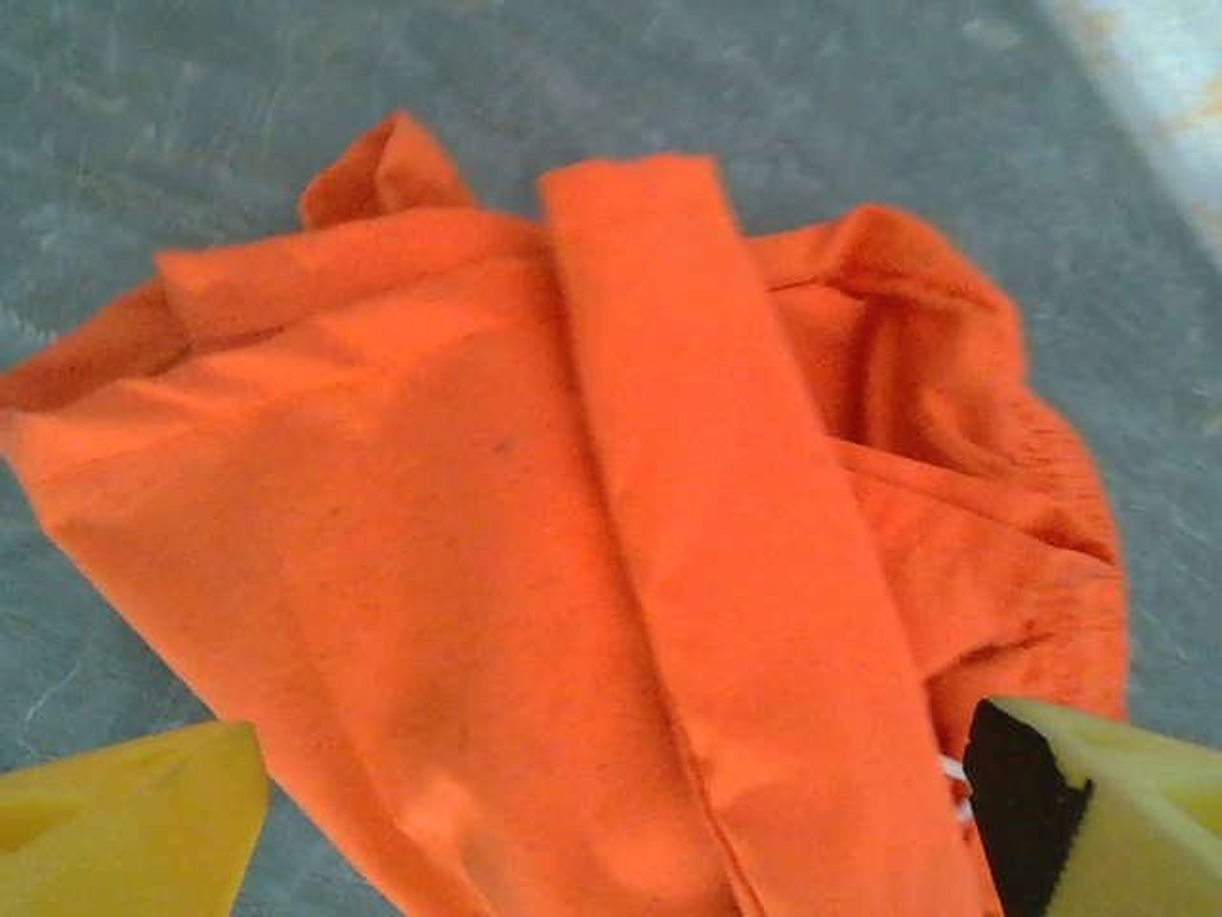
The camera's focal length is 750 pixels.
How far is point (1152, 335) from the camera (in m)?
0.384
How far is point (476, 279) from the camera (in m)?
0.184
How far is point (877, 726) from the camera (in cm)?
20.3
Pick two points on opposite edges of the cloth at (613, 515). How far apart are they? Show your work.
Real span ≈ 31.3 cm
Opposite edges: (39, 515), (1108, 515)
Span in pixels = 1108 − 39 = 1069 px
